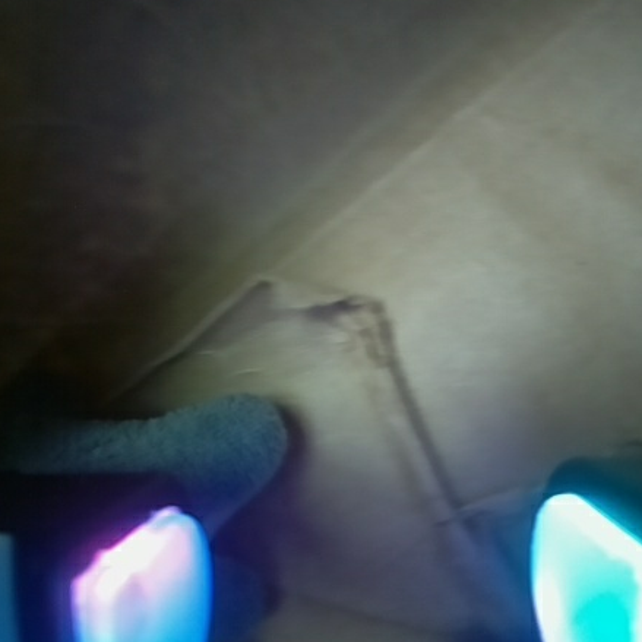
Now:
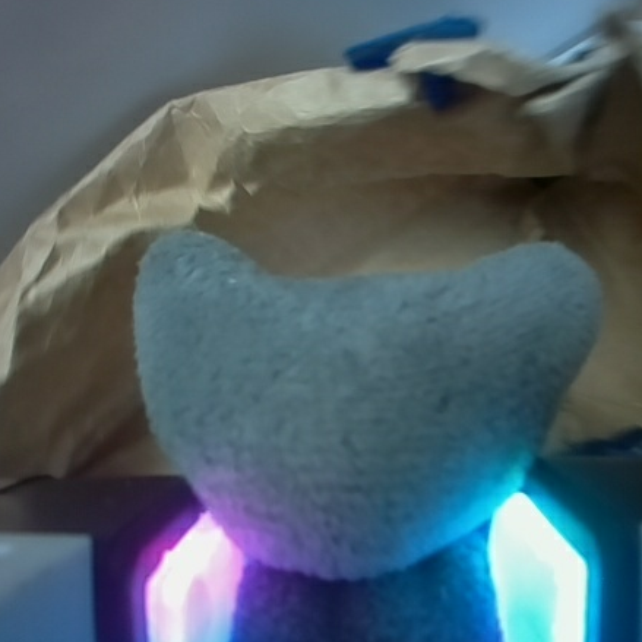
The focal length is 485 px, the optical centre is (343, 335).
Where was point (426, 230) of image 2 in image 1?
out of view
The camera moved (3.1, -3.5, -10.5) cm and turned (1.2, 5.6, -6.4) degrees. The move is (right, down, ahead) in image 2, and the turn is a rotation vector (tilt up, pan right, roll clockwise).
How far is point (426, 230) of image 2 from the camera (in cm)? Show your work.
In image 1: out of view, so can't triangulate
Depth by eye: about 19.5 cm
